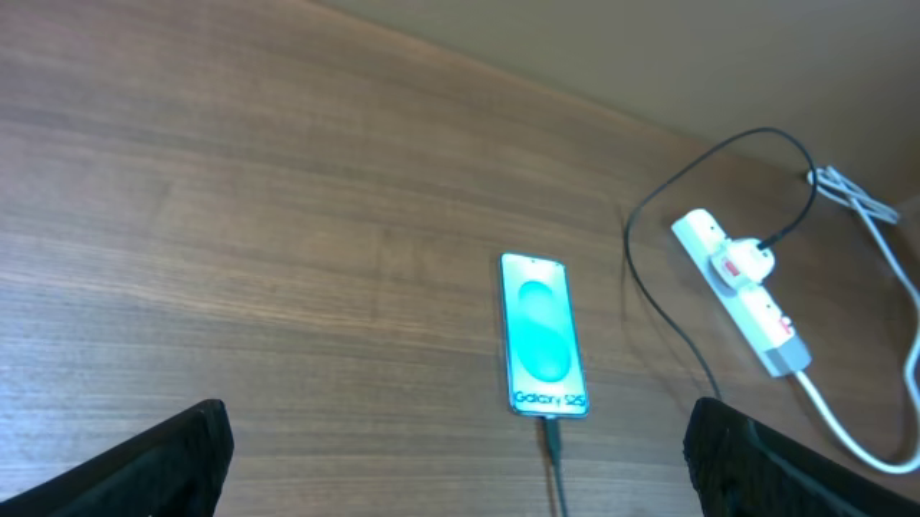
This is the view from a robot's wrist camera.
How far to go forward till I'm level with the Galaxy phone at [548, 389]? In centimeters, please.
22.5

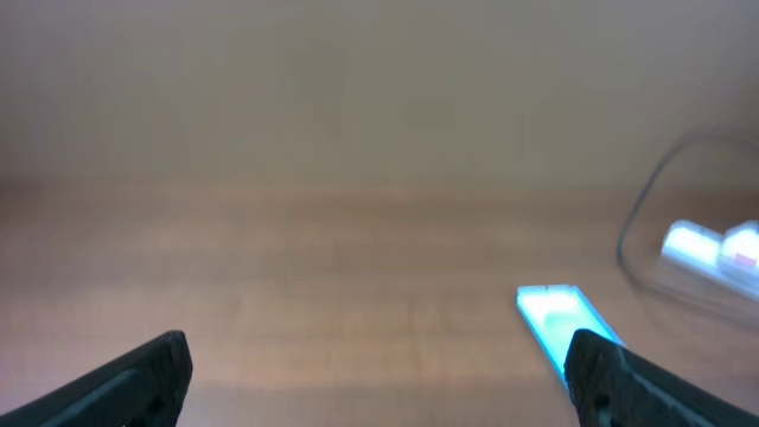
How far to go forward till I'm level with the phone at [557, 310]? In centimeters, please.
23.3

